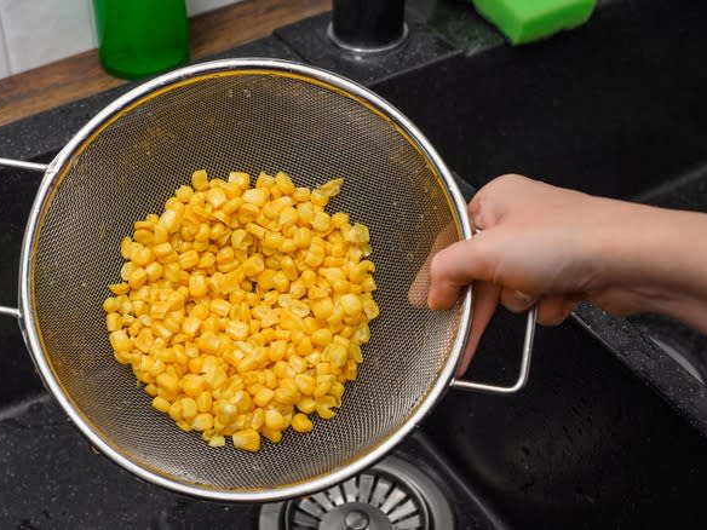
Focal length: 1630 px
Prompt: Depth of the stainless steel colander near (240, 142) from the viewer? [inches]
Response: 35.3 inches

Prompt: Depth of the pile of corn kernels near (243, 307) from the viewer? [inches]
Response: 34.2 inches

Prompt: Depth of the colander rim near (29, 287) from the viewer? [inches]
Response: 32.3 inches

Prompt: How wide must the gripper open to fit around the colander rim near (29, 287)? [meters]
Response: 0.224 meters

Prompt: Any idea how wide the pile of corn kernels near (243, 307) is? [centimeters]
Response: 13.8 centimeters

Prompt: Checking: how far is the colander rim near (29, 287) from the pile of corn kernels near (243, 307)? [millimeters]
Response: 118 millimeters

